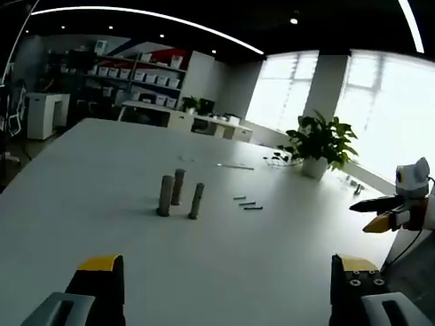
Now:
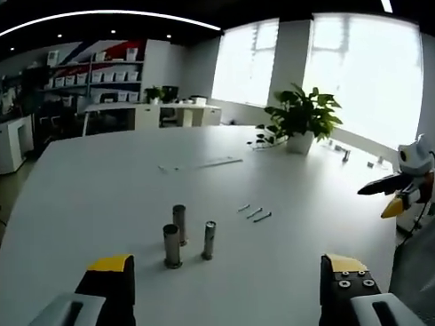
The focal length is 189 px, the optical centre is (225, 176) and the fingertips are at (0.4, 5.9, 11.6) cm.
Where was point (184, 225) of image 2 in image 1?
[180, 188]
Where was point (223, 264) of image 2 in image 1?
[207, 227]
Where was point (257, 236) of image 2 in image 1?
[245, 220]
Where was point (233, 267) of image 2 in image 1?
[216, 234]
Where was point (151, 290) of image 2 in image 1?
[138, 228]
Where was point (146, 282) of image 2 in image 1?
[135, 222]
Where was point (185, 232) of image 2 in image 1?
[179, 194]
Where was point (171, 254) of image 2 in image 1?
[162, 204]
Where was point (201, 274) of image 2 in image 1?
[184, 227]
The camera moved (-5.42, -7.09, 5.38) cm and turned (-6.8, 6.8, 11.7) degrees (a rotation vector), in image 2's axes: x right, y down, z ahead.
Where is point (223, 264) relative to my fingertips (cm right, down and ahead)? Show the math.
Same point in image 1: (207, 227)
Lens distortion: too large to triangulate
Depth ~ 25.2 cm
Right of the camera ~ -0.3 cm
Down from the camera ~ 12.7 cm
From the fingertips = (right, down, depth) - fingertips = (-0.3, 12.7, 25.2) - (0.4, 5.9, 11.6) = (-0.7, 6.8, 13.6) cm
Between the fingers? no
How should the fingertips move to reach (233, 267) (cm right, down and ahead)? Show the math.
Same point in image 1: (216, 234)
Lens distortion: too large to triangulate
Depth ~ 24.8 cm
Right of the camera ~ 1.1 cm
Down from the camera ~ 13.1 cm
From the fingertips = (right, down, depth) - fingertips = (1.1, 13.1, 24.8) - (0.4, 5.9, 11.6) = (0.7, 7.2, 13.2) cm
Between the fingers? no
